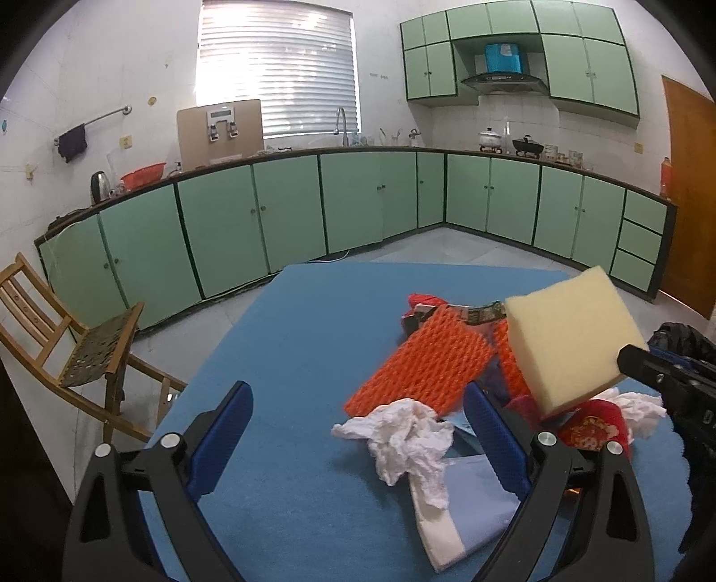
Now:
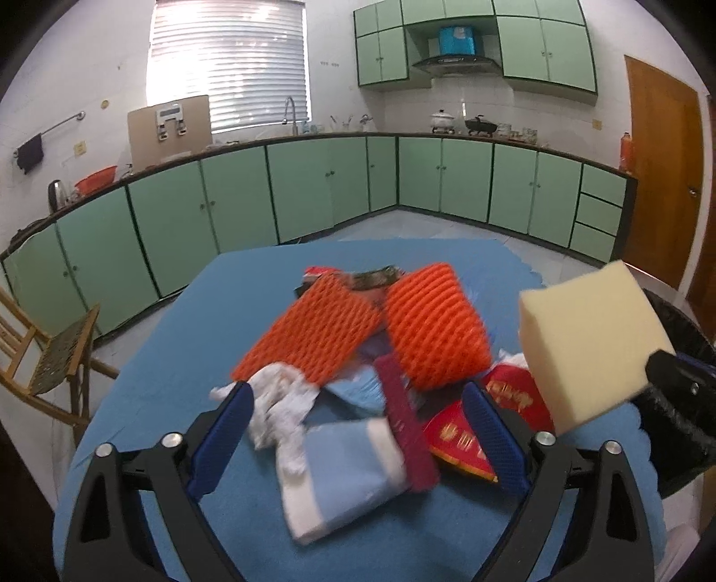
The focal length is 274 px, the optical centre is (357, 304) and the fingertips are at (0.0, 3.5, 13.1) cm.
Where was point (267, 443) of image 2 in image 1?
[399, 479]
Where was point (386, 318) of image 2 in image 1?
[499, 354]
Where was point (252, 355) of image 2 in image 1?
[370, 386]
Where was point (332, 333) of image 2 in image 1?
[452, 368]
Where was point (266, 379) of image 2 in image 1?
[401, 417]
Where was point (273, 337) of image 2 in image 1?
[392, 369]
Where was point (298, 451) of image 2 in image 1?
[440, 487]
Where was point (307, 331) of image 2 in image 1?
[427, 365]
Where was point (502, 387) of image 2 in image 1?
[596, 420]
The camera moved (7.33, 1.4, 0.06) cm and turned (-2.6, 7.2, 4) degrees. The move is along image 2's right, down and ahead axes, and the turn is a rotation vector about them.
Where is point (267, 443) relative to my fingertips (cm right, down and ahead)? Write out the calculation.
Match in image 1: (399, 479)
Lens distortion: too large to triangulate
Depth ≈ 15.8 cm
Right of the camera ≈ -6.0 cm
Down from the camera ≈ 9.2 cm
From the fingertips = (right, down, depth) − fingertips = (-6.0, 9.2, 15.8) − (0.0, 3.5, 13.1) = (-6.0, 5.7, 2.7) cm
Between the fingers? no
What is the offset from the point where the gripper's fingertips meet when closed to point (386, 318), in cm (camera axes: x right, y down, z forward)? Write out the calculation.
Match in image 1: (499, 354)
Lens distortion: too large to triangulate
Depth ≈ 22.5 cm
Right of the camera = (x − centre x) × depth ÷ focal length = (386 − 357) × 22.5 ÷ 274 = 2.4 cm
Down from the camera = (y − centre y) × depth ÷ focal length = (318 − 304) × 22.5 ÷ 274 = 1.1 cm
From the fingertips = (right, down, depth) − fingertips = (2.4, 1.1, 22.5) − (0.0, 3.5, 13.1) = (2.4, -2.4, 9.4) cm
Between the fingers? no
